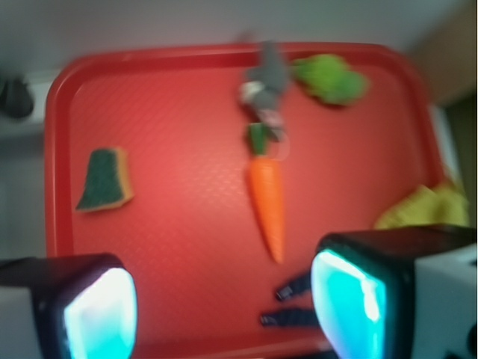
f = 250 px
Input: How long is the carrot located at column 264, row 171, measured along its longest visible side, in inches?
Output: 3.8 inches
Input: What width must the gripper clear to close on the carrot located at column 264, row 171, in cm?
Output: 2.4 centimeters
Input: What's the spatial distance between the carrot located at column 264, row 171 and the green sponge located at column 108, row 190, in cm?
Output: 13.6 centimeters
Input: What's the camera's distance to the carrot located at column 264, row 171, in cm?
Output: 22.5 centimeters
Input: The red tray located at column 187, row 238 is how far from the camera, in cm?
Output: 23.2 centimeters
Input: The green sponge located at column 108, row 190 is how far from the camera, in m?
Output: 0.204 meters
